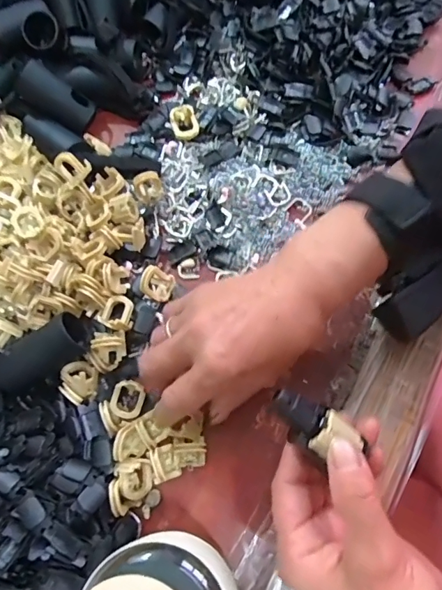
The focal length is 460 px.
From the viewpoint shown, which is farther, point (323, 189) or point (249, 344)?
point (323, 189)

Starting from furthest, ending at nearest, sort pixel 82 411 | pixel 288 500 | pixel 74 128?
pixel 74 128
pixel 82 411
pixel 288 500

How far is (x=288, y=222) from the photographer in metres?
0.362

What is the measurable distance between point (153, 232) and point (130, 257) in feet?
0.095

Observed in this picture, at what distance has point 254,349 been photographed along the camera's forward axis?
9.92 inches

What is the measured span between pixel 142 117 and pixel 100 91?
0.043 meters

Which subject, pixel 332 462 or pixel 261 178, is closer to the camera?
pixel 332 462

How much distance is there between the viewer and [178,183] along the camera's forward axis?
388mm

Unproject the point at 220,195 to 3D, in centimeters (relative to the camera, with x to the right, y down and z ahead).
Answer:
(0.0, -7.9, 36.7)

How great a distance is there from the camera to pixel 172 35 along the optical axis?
1.377ft

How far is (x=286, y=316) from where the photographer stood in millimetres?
254

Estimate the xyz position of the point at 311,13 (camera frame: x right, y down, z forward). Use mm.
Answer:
(76, -237, 388)

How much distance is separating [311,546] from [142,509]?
0.126 m

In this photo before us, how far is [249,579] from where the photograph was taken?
0.911 ft

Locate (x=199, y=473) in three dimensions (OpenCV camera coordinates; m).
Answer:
(-0.014, 0.117, 0.302)

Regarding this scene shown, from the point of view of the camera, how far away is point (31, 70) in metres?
0.373

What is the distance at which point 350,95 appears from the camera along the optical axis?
37.9 centimetres

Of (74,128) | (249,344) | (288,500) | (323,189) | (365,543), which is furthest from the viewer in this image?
(74,128)

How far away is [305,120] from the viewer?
0.382 meters

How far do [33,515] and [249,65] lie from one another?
0.381 meters

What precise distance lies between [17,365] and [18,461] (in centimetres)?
6.2

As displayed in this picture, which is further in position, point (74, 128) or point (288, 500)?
point (74, 128)

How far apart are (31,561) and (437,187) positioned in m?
0.311
